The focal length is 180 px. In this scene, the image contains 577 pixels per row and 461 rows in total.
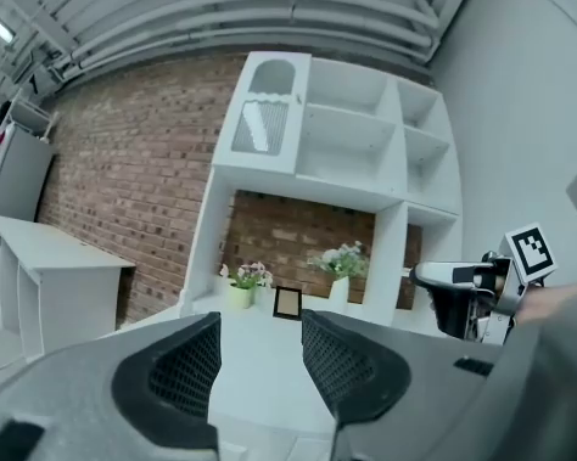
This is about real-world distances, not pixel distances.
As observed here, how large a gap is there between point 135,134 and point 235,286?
4.148 feet

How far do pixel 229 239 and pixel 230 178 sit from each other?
0.32 meters

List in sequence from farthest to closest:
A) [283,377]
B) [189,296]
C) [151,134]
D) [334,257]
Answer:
[151,134], [334,257], [189,296], [283,377]

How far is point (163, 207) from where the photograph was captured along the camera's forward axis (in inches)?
34.84

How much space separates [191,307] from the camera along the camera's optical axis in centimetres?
53.3

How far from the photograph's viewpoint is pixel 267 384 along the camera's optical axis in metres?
0.29

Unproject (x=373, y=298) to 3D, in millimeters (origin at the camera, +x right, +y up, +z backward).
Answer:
(346, -275, -712)

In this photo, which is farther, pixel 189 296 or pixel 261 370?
pixel 189 296

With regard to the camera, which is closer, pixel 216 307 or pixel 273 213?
pixel 216 307

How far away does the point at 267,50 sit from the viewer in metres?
1.03

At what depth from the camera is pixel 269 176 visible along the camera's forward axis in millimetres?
639

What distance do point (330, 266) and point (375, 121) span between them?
0.61 metres

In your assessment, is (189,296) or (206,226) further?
(206,226)

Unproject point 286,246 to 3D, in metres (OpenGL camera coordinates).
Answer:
(-0.008, -0.076, -0.883)

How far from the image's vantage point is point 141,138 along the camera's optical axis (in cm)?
92.7

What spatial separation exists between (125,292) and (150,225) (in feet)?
1.49

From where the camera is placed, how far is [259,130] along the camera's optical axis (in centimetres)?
61.0

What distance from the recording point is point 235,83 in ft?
3.22

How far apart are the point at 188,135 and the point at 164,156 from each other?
0.19 m

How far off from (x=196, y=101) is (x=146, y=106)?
451mm

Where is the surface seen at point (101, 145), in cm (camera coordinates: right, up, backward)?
(-144.6, 67.2, -91.6)

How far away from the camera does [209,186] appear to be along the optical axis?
595 mm

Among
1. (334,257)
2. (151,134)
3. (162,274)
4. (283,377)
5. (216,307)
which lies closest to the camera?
(283,377)
